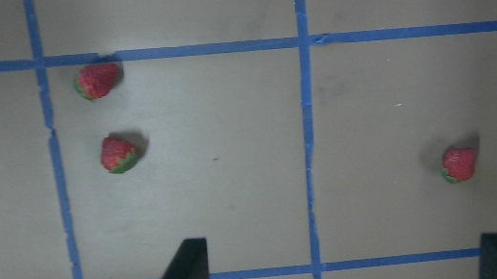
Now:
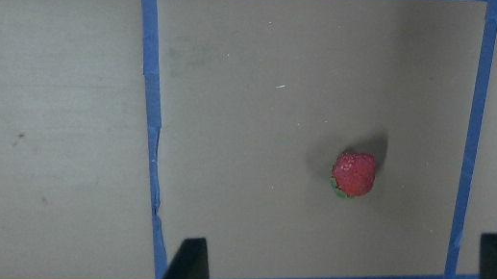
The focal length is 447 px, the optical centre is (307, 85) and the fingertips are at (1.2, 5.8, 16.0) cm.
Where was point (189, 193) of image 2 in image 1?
[335, 192]
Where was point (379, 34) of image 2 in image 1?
[466, 59]
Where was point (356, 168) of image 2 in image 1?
[462, 159]
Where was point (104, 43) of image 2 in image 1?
[274, 87]
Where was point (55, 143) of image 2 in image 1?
[240, 162]
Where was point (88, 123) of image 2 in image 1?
[263, 145]
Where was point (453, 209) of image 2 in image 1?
out of view
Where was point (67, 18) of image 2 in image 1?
[250, 72]
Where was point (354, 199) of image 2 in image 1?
[460, 183]
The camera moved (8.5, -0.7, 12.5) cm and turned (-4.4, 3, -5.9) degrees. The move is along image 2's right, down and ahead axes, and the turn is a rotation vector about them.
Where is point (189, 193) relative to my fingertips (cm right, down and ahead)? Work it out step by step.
Match in image 1: (335, 192)
Lens distortion: small
Corrected for the turn = (335, 192) rotated by (4.4, -3, 5.9) degrees = (302, 157)
Shift in x = 302 − 189 = 113 px
Pixels from centre = 302 − 307 = -5 px
Depth = (focal length × move right − pixels from centre × move ahead) ÷ shift = (447 × 8.5 − (-5) × 12.5) ÷ 113 = (3799.5 − (-62.5)) ÷ 113 = 3862 ÷ 113 = 34.2 cm
Right of the camera = (x − centre x) × depth ÷ focal length = (189 − 307) × 34.2 ÷ 447 = -9.0 cm
Down from the camera = (y − centre y) × depth ÷ focal length = (193 − 85) × 34.2 ÷ 447 = 8.3 cm
Offset = (right, down, depth) − fingertips = (-9.0, 8.3, 34.2) − (1.2, 5.8, 16.0) = (-10.2, 2.5, 18.2) cm
Is that point where the fingertips would close? no
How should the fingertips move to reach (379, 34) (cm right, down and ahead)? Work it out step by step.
Match in image 1: (466, 59)
Lens distortion: small
Corrected for the turn = (466, 59) rotated by (4.4, -3, 5.9) degrees = (445, 40)
Shift in x = 445 − 379 = 66 px
Pixels from centre = 445 − 307 = 138 px
Depth = (focal length × move right − pixels from centre × move ahead) ÷ shift = (447 × 8.5 − 138 × 12.5) ÷ 66 = (3799.5 − 1725) ÷ 66 = 2074.5 ÷ 66 = 31.4 cm
Right of the camera = (x − centre x) × depth ÷ focal length = (379 − 307) × 31.4 ÷ 447 = 5.1 cm
Down from the camera = (y − centre y) × depth ÷ focal length = (34 − 85) × 31.4 ÷ 447 = -3.6 cm
Offset = (right, down, depth) − fingertips = (5.1, -3.6, 31.4) − (1.2, 5.8, 16.0) = (3.9, -9.4, 15.4) cm
Is that point where the fingertips would close? no
